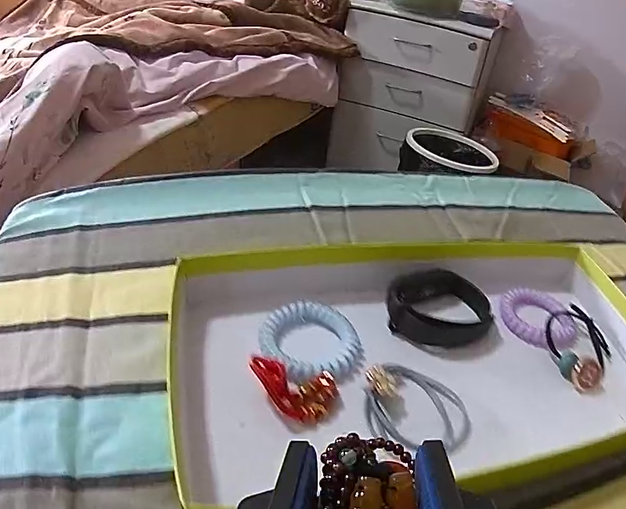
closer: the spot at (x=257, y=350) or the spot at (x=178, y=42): spot at (x=257, y=350)
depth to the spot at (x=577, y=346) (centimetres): 27.7
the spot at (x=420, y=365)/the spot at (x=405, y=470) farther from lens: spot at (x=420, y=365)
